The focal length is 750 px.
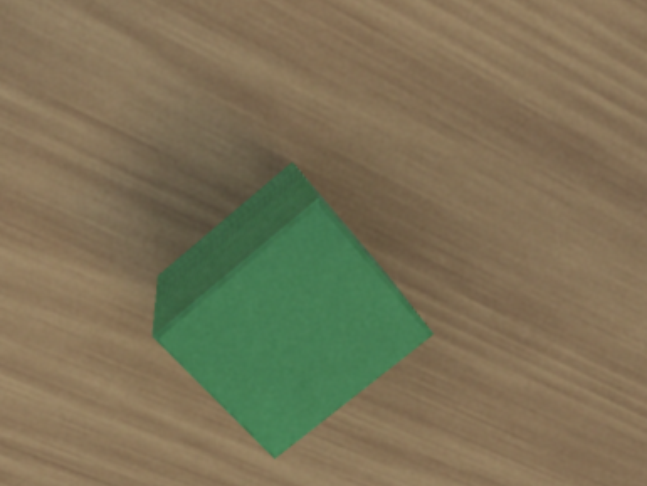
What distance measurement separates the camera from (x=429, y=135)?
0.181m

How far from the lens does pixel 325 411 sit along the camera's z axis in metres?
0.156

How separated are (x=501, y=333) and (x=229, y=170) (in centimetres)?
8.4

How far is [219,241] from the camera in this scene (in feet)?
0.542

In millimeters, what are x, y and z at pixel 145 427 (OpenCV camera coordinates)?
(-46, 48, 191)

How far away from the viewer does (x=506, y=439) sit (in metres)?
0.211

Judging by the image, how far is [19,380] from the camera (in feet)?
0.594

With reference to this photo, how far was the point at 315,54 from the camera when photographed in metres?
0.171

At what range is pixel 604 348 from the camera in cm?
20.8

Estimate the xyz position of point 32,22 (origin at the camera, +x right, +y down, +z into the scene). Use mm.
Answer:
(-63, -48, 157)

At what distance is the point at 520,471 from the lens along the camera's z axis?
21.5 cm
